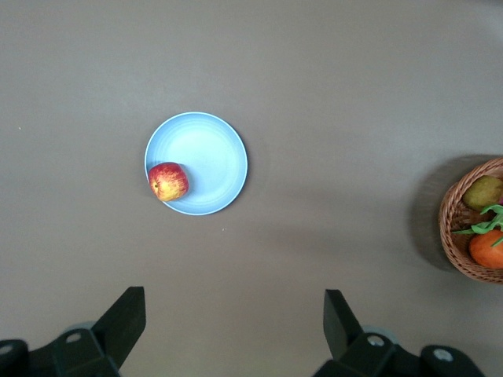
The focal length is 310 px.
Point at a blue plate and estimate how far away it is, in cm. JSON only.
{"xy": [200, 141], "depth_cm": 59.6}
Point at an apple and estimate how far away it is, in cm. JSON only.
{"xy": [168, 181], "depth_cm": 55.1}
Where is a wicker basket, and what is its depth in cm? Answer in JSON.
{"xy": [457, 216], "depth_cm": 59.4}
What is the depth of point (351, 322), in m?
0.118
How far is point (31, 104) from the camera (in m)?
0.595
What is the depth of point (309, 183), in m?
0.611
